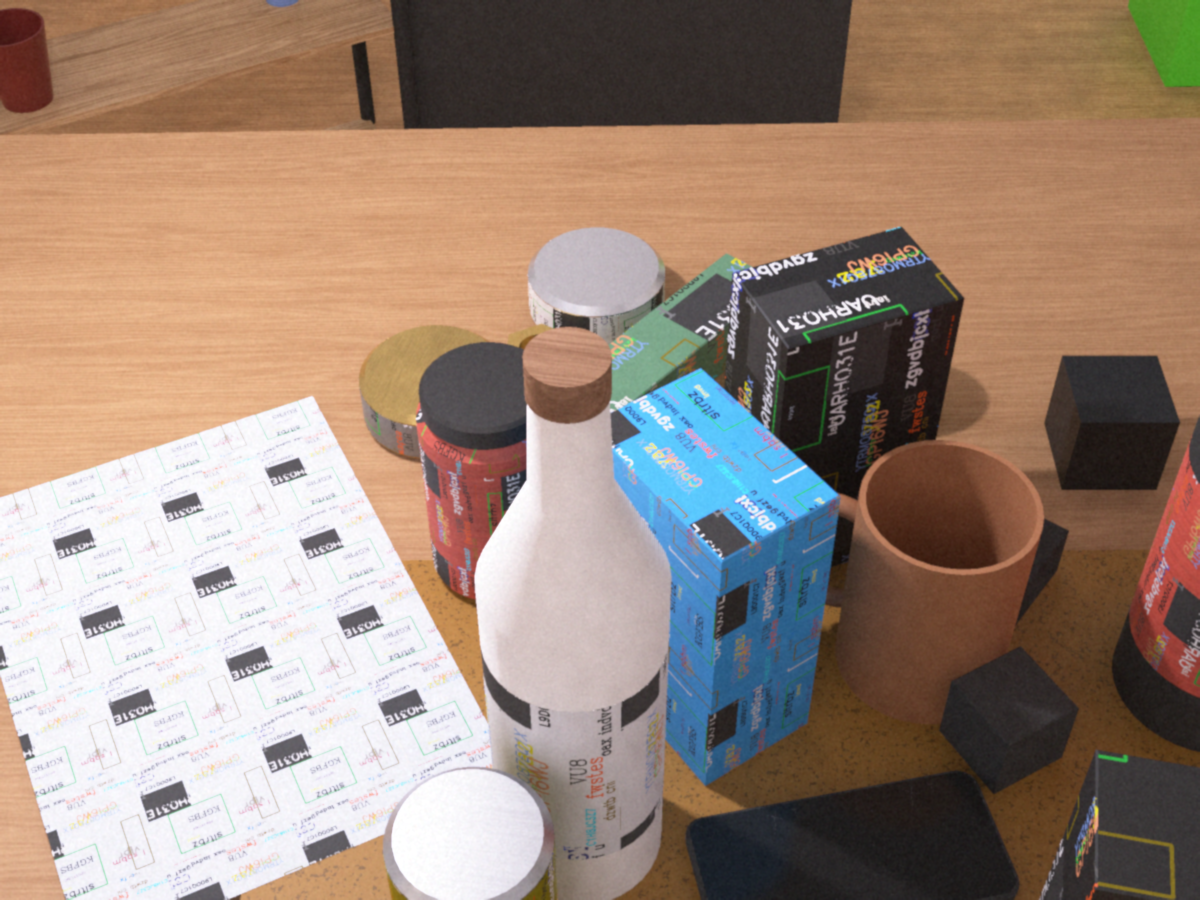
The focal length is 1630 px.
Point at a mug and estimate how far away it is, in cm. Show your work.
Location: (921, 605)
Endpoints: (882, 713), (959, 442)
Span in pixels = sqrt((959 - 882)^2 + (713 - 442)^2) = 282 px
Actual span: about 14.0 cm
Distance from the camera = focal length * actual span / span in pixels = 1630 * 14.0 / 282 = 80.9 cm
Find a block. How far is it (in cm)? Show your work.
Location: (1110, 422)
Endpoints: (1112, 356), (1112, 489)
Span in pixels = 489 - 356 = 133 px
Actual span: about 7.5 cm
Distance from the camera = focal length * actual span / span in pixels = 1630 * 7.5 / 133 = 91.9 cm
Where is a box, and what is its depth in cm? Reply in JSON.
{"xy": [844, 354], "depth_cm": 75.7}
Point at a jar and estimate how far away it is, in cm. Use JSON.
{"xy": [471, 452], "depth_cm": 77.7}
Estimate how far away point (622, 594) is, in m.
0.600
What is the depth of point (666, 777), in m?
0.783
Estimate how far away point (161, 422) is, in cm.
95.9
